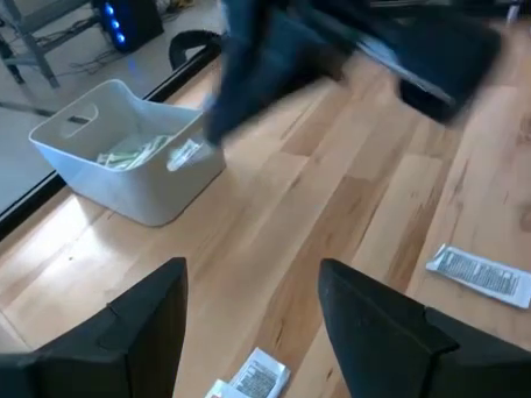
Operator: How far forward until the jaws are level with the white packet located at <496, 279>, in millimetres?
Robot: Approximately 136 millimetres.
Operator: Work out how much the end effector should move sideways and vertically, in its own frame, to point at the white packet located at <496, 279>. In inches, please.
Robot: You'd move 7 inches to the right and 3 inches down.
